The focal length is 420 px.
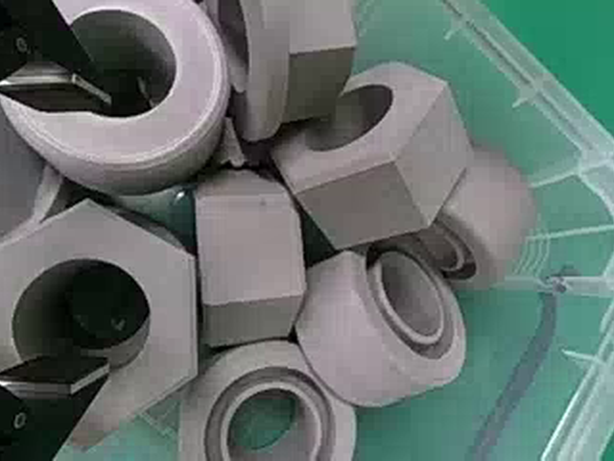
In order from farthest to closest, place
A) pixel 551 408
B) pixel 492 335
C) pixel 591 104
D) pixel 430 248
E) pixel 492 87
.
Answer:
1. pixel 591 104
2. pixel 430 248
3. pixel 492 335
4. pixel 492 87
5. pixel 551 408

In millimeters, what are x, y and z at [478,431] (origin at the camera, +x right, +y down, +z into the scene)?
(83, 97, 201)

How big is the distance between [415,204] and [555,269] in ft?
0.360

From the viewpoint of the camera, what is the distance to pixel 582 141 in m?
0.204

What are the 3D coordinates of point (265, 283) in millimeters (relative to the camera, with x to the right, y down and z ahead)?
(-20, 25, 199)

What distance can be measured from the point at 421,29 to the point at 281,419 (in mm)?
246

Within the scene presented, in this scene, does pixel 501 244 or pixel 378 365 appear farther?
pixel 501 244

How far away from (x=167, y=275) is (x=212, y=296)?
0.074ft

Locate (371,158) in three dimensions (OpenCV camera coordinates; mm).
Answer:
(27, -31, 179)

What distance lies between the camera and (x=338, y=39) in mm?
180

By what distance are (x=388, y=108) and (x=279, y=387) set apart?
159 millimetres

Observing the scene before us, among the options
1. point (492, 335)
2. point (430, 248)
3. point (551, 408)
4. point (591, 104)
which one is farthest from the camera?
point (591, 104)

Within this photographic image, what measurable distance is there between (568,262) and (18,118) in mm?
281

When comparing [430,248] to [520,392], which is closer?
[520,392]

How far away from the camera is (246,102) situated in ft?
0.686

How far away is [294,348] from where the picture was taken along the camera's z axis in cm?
23.3

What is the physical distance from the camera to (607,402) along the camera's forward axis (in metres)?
0.185

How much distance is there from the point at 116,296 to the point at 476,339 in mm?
217

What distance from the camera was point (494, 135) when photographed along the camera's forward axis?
8.98 inches

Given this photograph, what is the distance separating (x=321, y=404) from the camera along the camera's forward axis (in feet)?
0.776

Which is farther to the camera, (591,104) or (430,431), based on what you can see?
(591,104)

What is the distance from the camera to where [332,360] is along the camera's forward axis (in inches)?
8.41

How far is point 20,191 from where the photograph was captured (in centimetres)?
19.7
